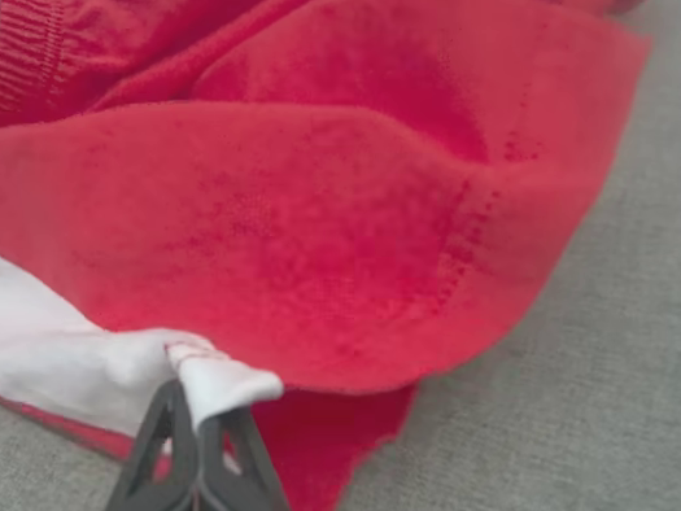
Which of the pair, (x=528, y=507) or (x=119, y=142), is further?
(x=119, y=142)

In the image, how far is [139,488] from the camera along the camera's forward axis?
0.244 feet

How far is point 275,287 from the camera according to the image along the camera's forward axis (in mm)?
123

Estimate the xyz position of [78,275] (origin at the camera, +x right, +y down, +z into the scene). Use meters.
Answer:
(-0.060, 0.004, 0.139)

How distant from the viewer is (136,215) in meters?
0.133

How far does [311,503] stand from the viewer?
4.60 inches

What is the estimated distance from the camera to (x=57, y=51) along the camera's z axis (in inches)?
6.30

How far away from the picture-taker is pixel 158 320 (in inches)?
5.12

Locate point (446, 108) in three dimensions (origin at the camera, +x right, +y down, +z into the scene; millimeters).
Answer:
(18, -27, 130)

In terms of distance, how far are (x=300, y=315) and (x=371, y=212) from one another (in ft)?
0.073

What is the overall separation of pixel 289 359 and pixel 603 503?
5.9 centimetres

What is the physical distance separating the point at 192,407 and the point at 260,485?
18 millimetres

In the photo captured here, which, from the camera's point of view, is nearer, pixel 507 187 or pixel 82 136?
pixel 507 187

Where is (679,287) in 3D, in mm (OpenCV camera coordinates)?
(66, 7, 145)

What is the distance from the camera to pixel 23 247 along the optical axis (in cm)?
14.7

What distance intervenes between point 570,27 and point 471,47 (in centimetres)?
1.6

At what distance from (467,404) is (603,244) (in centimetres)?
4.9

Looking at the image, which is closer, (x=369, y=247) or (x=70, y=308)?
(x=369, y=247)

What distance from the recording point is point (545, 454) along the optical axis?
0.123 metres

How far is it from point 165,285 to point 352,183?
43 mm

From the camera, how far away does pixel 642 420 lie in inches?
4.97
